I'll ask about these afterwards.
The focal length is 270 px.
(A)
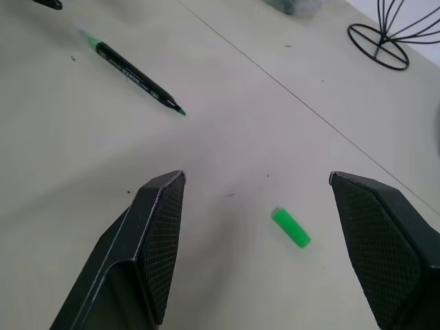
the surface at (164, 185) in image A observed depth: 7.8 cm
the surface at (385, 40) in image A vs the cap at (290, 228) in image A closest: the cap at (290, 228) in image A
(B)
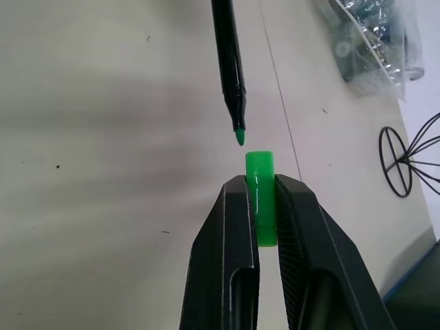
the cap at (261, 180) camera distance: 9.3 cm
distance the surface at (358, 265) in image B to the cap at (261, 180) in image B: 4.0 cm
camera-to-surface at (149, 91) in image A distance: 25.1 cm
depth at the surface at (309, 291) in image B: 6.1 cm
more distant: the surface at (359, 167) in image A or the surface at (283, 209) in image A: the surface at (359, 167) in image A
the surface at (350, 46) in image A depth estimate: 50.7 cm
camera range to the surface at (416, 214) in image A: 6.6 cm
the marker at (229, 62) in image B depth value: 13.3 cm
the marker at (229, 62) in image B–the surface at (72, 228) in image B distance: 12.4 cm
